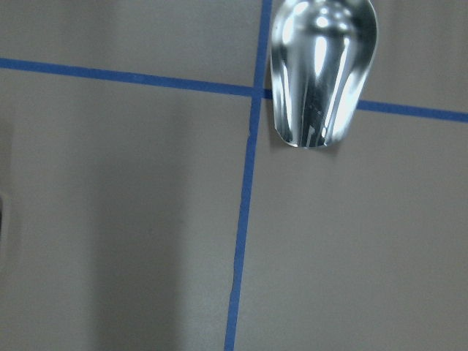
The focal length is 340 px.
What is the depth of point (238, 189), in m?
0.345
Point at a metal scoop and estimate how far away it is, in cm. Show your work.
Location: (324, 39)
Edge pixels: (271, 74), (367, 74)
Size in pixels = 367 - 271 = 96 px
Physical size ≈ 8.8 cm
Distance from the camera = focal length * physical size / size in pixels = 340 * 8.8 / 96 = 31.2 cm
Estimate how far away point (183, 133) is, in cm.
34.2
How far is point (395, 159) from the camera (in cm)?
34.9
